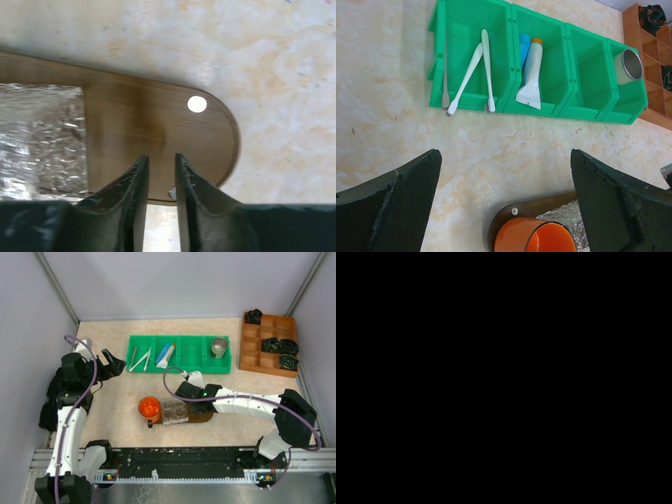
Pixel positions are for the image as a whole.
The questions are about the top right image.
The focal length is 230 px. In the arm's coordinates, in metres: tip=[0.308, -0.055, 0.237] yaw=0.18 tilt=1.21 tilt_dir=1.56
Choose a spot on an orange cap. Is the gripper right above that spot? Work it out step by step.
Orange cap: pixel (536, 41)
Spot straight below the gripper: (438, 177)
Error right in the image ≈ 0.163 m
Error up in the image ≈ 0.271 m
Image right, in the arm's axes = (cos(yaw), sin(yaw)) = (cos(0.18), sin(0.18)) = (0.984, 0.179)
Image up, in the arm's axes = (-sin(yaw), cos(yaw)) = (-0.179, 0.984)
Move = error right × image right + error up × image up = 0.163 × (0.984, 0.179) + 0.271 × (-0.179, 0.984) = (0.112, 0.296) m
Target = tip + move = (0.308, -0.055) + (0.112, 0.296) = (0.420, 0.241) m
Distance to move = √(0.112² + 0.296²) = 0.316 m
Lined up (within 0.02 m)? 0.316 ≥ 0.02, so no
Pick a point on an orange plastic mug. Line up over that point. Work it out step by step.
Orange plastic mug: pixel (540, 238)
Spot straight below the gripper: (438, 177)
Error right in the image ≈ 0.151 m
Error up in the image ≈ -0.090 m
Image right, in the arm's axes = (cos(yaw), sin(yaw)) = (cos(0.18), sin(0.18)) = (0.984, 0.179)
Image up, in the arm's axes = (-sin(yaw), cos(yaw)) = (-0.179, 0.984)
Move = error right × image right + error up × image up = 0.151 × (0.984, 0.179) + (-0.090) × (-0.179, 0.984) = (0.165, -0.062) m
Target = tip + move = (0.308, -0.055) + (0.165, -0.062) = (0.473, -0.117) m
Distance to move = √(0.165² + (-0.062)²) = 0.176 m
Already lined up (within 0.02 m)? 0.176 ≥ 0.02, so no
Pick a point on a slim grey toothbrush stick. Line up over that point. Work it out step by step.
Slim grey toothbrush stick: pixel (445, 63)
Spot straight below the gripper: (438, 177)
Error right in the image ≈ -0.018 m, ignoring height (the point only appears right of the landing spot because of the viewpoint)
Error up in the image ≈ 0.149 m
Image right, in the arm's axes = (cos(yaw), sin(yaw)) = (cos(0.18), sin(0.18)) = (0.984, 0.179)
Image up, in the arm's axes = (-sin(yaw), cos(yaw)) = (-0.179, 0.984)
Move = error right × image right + error up × image up = -0.018 × (0.984, 0.179) + 0.149 × (-0.179, 0.984) = (-0.044, 0.143) m
Target = tip + move = (0.308, -0.055) + (-0.044, 0.143) = (0.264, 0.088) m
Distance to move = √((-0.044)² + 0.143²) = 0.150 m
Already lined up (within 0.02 m)? 0.150 ≥ 0.02, so no
